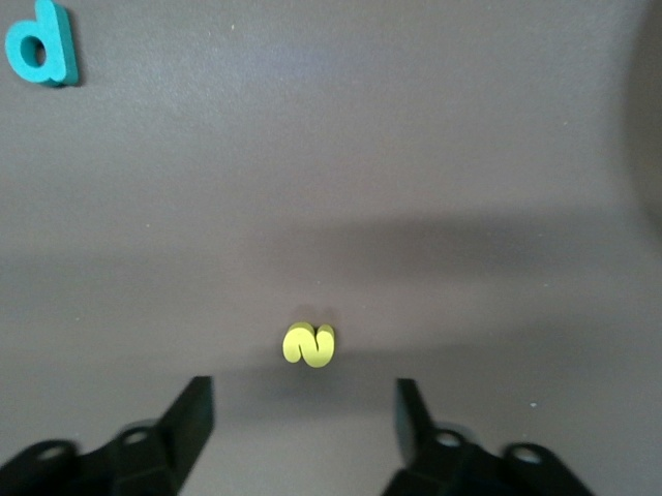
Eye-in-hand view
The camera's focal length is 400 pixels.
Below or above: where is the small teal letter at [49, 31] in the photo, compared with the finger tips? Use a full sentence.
In the photo, the small teal letter at [49, 31] is above the finger tips.
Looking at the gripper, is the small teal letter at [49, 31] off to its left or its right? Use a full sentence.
The lateral correction needed for the small teal letter at [49, 31] is to the left.
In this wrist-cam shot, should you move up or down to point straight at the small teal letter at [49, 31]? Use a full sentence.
Judging by the wrist camera, the tool tip reaches alignment with the small teal letter at [49, 31] by moving up.
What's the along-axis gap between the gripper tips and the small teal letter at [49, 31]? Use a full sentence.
Along where the gripper points, the separation between its tips and the small teal letter at [49, 31] is 2.0 cm.
